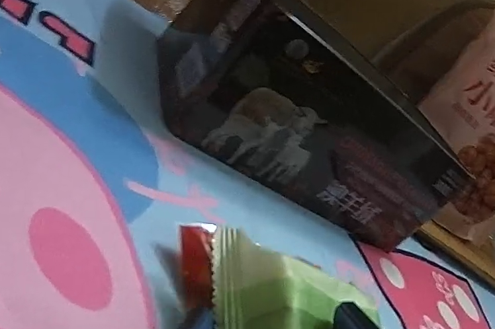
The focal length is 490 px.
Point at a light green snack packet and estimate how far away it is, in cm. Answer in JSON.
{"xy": [272, 303], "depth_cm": 14.3}
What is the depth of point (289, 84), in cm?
24.0
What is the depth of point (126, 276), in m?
0.16
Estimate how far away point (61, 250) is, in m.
0.14
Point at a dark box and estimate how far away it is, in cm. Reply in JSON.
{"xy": [262, 86], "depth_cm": 23.7}
